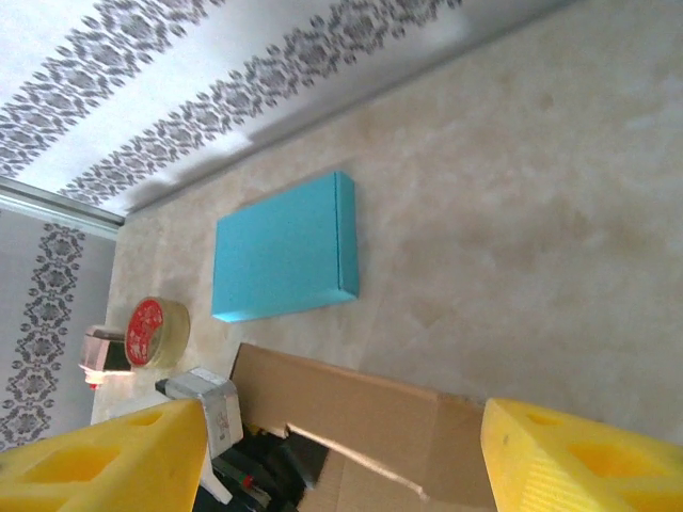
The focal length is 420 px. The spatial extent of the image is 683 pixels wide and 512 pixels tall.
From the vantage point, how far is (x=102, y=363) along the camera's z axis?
596mm

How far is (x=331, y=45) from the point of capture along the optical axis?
1.439ft

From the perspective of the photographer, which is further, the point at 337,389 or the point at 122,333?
the point at 122,333

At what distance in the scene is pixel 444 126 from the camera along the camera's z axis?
412mm

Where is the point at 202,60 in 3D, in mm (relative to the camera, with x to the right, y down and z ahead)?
(-153, -220, 457)

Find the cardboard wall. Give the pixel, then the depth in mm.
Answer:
(352,400), 226 mm

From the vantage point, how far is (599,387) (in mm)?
286

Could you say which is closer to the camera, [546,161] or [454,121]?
[546,161]

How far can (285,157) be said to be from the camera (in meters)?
0.545

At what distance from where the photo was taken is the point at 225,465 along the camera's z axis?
0.869 feet

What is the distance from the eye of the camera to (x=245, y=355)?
280 millimetres

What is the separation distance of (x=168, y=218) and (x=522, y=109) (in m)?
0.550

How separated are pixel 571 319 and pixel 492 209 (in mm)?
111

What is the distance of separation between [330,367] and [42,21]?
1.466 ft

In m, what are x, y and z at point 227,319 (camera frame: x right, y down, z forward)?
(-0.139, 0.072, 0.511)

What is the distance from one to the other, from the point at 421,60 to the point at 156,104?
0.325 m

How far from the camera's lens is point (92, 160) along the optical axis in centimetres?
63.9

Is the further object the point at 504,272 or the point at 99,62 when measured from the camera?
the point at 99,62
